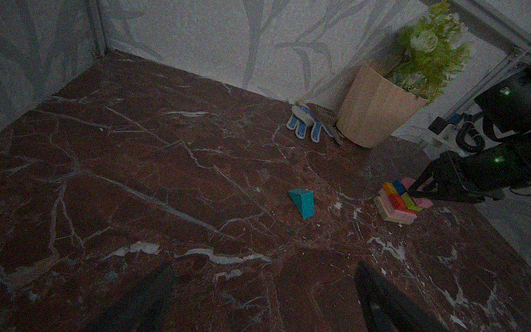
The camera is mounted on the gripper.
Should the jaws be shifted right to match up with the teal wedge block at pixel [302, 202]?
Yes.
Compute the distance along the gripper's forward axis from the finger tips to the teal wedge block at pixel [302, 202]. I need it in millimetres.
206
